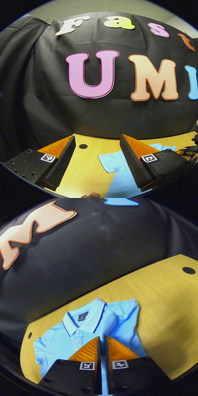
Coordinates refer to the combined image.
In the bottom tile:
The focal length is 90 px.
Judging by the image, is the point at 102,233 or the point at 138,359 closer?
the point at 138,359

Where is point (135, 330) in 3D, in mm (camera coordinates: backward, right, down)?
(-150, 72, 74)

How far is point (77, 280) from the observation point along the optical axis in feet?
0.99

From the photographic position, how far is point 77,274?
286 mm

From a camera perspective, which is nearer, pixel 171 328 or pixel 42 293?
pixel 171 328

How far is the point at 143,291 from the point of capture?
0.21 m

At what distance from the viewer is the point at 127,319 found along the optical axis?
16.9 cm

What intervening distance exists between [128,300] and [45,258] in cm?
29.4

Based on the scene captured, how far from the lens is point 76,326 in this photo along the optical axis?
0.23 metres

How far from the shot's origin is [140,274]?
277 millimetres

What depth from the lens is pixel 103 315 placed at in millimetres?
223

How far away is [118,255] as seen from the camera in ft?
0.87

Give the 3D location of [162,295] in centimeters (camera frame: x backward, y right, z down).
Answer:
(-17.3, 15.5, -0.5)

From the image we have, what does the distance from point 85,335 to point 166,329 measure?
17.9cm

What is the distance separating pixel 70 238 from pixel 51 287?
20.5cm

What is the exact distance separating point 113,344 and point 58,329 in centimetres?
22.0

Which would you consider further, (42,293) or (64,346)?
(42,293)
